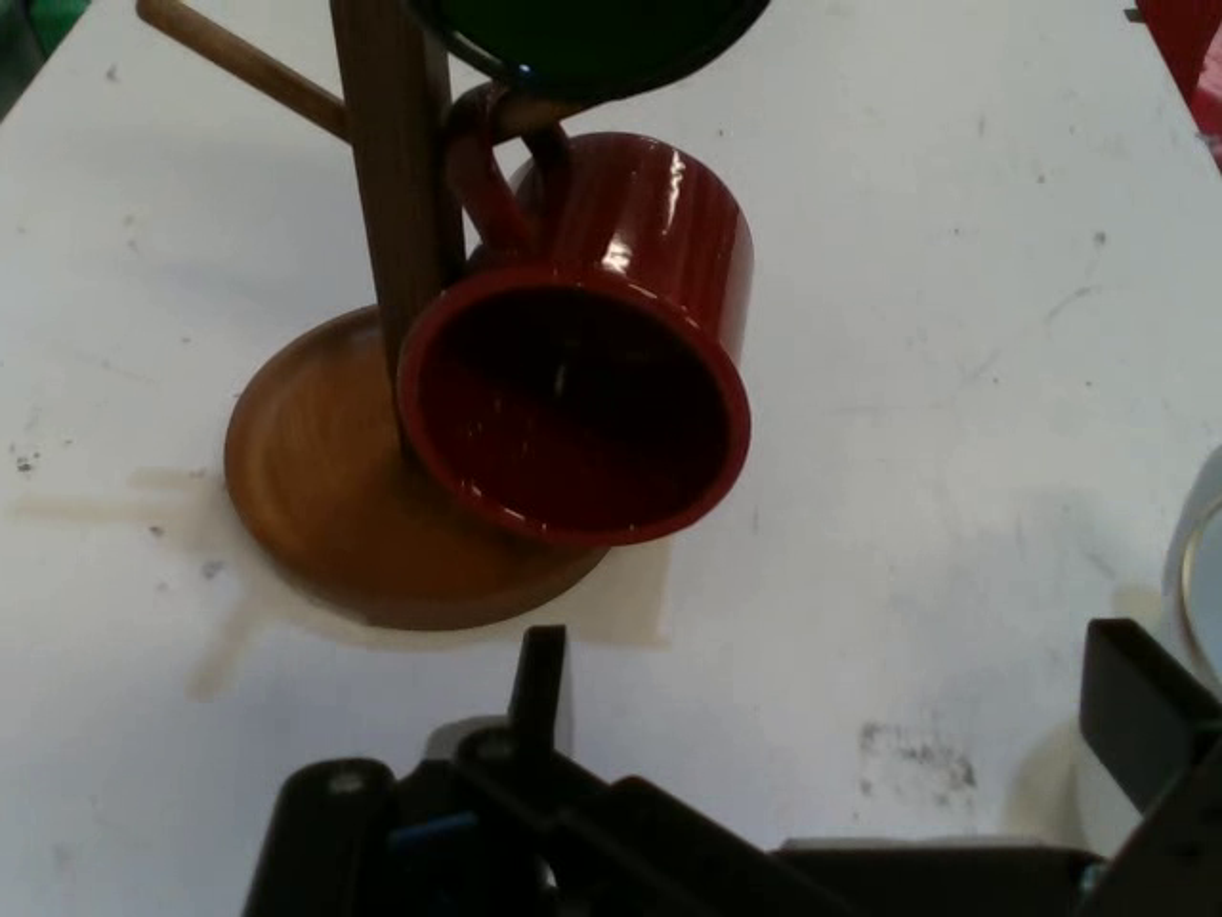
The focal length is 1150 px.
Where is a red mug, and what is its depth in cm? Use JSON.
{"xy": [575, 396], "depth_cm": 38.9}
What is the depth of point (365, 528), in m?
0.392
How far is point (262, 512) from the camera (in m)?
0.395
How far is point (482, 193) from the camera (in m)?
0.308
